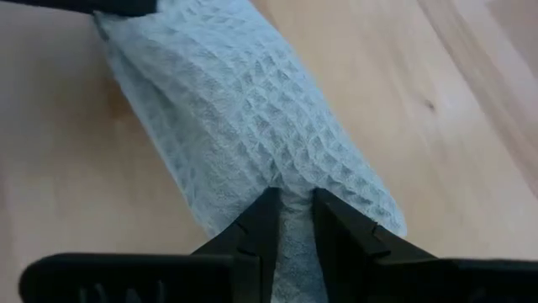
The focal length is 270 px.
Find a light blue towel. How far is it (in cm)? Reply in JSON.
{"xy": [224, 96], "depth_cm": 10.1}
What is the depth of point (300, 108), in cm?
10.7
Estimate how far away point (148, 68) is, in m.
0.101
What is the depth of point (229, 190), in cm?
9.7
